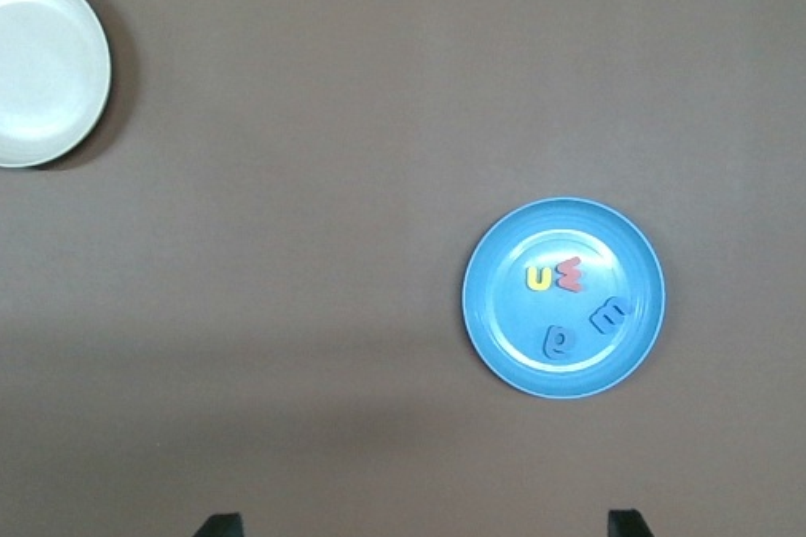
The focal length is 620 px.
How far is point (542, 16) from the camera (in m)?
0.610
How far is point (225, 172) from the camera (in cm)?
62.6
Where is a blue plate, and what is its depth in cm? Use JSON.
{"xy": [563, 292], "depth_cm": 61.9}
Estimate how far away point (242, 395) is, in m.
0.639
